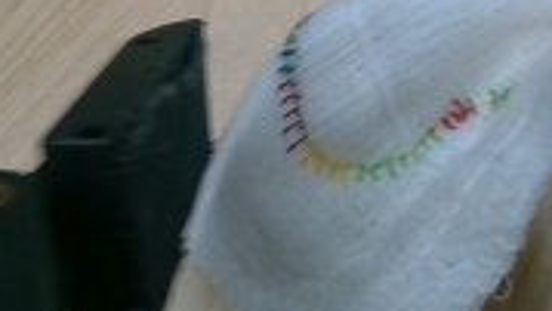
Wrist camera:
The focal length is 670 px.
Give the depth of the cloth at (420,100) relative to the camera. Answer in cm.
Its depth is about 9.8 cm.
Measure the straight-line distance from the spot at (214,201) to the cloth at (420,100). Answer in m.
It's about 0.036 m.
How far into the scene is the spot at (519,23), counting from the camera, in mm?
97 mm, roughly.
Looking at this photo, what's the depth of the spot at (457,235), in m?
Roughly 0.094 m from the viewpoint.
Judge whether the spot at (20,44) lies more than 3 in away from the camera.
Yes.
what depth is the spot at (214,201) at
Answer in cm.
10.7 cm, roughly.
